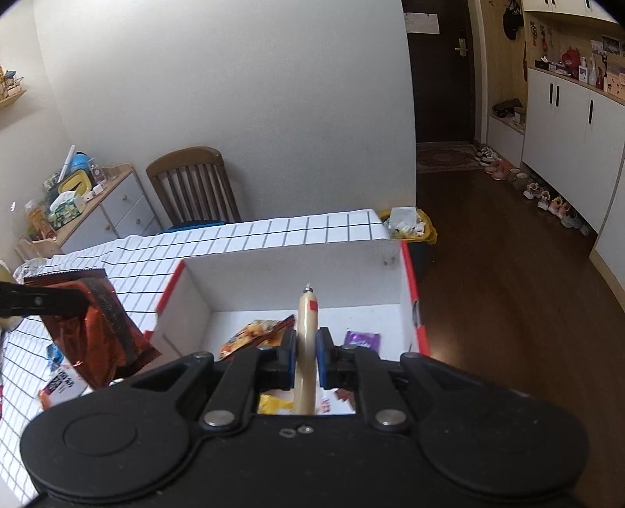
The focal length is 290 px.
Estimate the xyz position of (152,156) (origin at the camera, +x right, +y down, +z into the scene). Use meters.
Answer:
(-0.704, -0.502, 1.122)

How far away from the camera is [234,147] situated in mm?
1112

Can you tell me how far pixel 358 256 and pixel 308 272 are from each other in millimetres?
63

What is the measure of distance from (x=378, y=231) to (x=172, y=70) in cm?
104.9

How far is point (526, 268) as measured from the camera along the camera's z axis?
123.7cm

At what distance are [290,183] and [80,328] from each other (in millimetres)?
1158

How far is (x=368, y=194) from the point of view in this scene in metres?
1.245

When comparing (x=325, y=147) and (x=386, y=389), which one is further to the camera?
(x=325, y=147)

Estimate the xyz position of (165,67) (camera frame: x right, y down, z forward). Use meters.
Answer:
(-0.566, -0.798, 0.857)

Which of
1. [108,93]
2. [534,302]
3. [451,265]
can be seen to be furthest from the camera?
[451,265]

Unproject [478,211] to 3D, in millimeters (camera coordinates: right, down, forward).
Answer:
(1131, -365, 1659)

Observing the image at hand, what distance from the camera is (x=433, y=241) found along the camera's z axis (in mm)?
1156

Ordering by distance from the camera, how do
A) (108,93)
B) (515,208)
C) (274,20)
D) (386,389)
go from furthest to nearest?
(515,208)
(108,93)
(274,20)
(386,389)

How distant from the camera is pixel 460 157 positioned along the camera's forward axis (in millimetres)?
2217

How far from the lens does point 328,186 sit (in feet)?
4.026

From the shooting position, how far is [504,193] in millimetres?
1766

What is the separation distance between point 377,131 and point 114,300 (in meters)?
1.122

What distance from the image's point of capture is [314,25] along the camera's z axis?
0.772 metres

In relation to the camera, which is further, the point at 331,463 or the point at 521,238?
the point at 521,238

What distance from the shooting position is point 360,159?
44.75 inches

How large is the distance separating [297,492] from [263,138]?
119.8 centimetres

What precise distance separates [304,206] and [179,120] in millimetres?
678

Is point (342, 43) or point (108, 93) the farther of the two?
point (108, 93)
